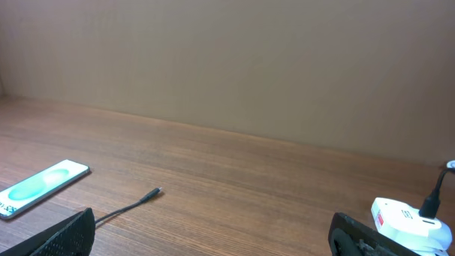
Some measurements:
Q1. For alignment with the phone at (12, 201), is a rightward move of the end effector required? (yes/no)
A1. No

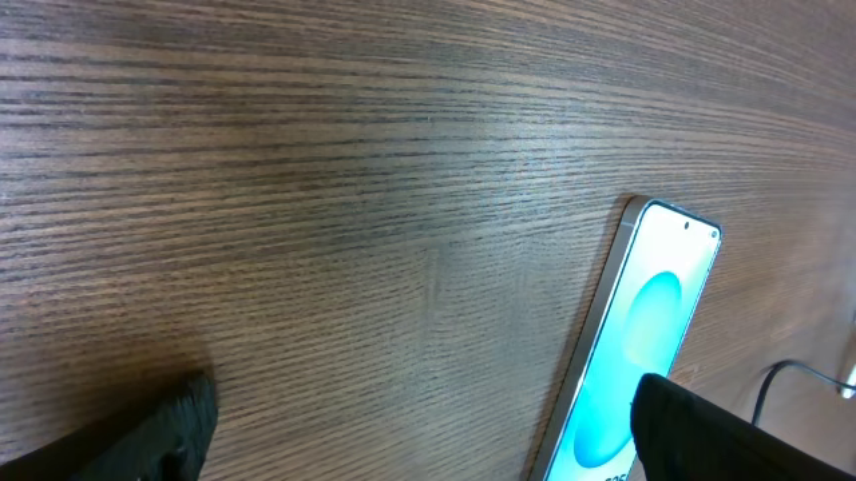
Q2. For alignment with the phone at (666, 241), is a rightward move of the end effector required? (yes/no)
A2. Yes

